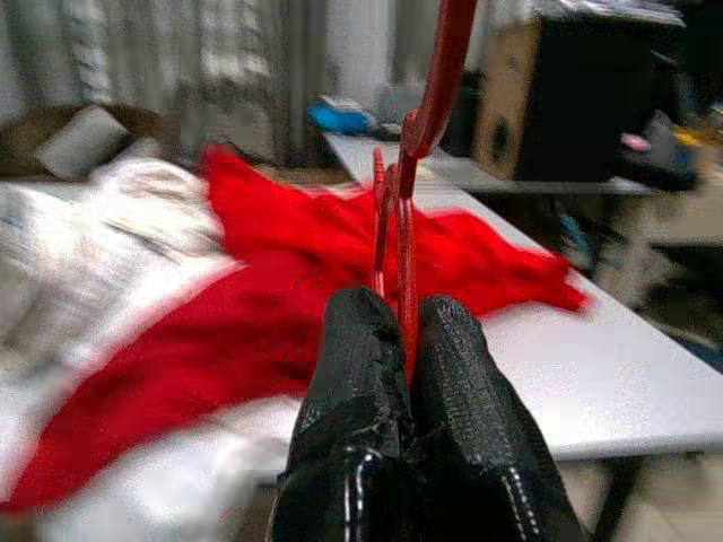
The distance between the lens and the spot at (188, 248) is 400 millimeters.
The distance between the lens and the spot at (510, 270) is 481 millimeters.
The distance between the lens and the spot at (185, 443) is 263 millimeters.
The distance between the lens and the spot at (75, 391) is 273 millimeters.
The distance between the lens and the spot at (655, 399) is 365 millimeters.
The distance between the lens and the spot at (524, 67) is 909 millimeters.
